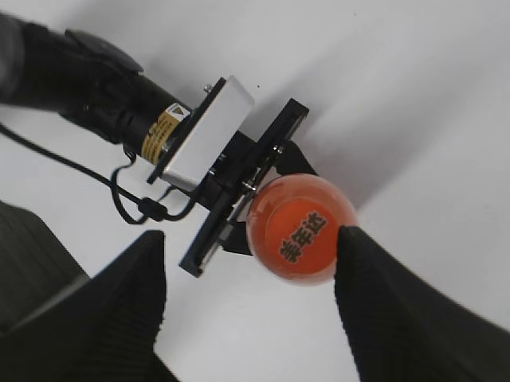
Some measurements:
If we only count the gripper's forward direction, how far is the label at pixel (176,113) from the fingertips, in centimeters?
19.5

Does the label at pixel (176,113) appear on the left or right relative to the tool tip?
left

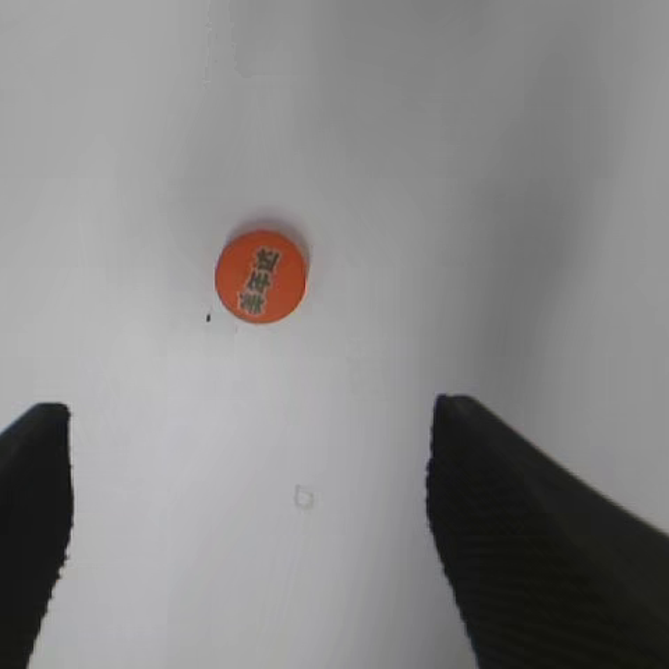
If we only count the gripper's forward direction, how far is the orange cap at pixel (261,268) from the fingertips, in centimeters?
9.1

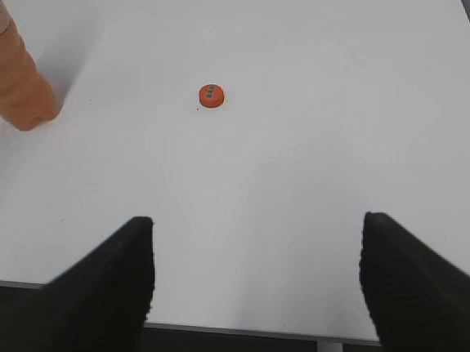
If we only count the gripper's forward direction, how far is the orange cap at pixel (211,94) from the fingertips, in centimeters?
36.5

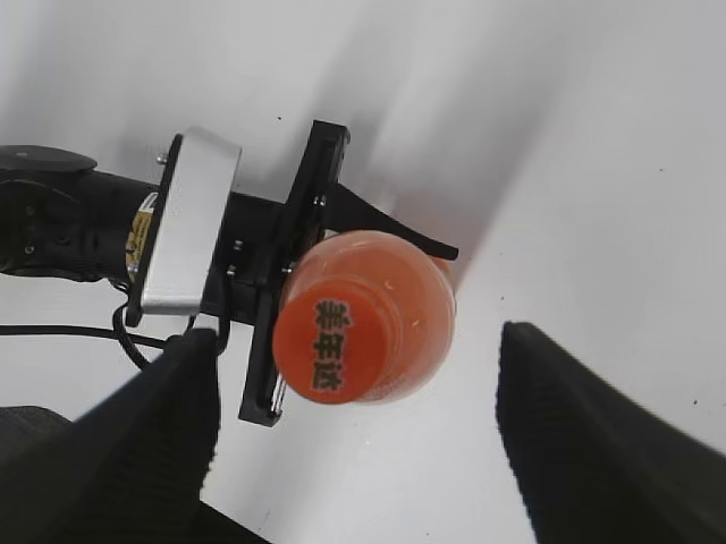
If we only count the gripper's forward direction, how far is the orange cap at pixel (331,340) from the fingertips, in centimeters?
1.1

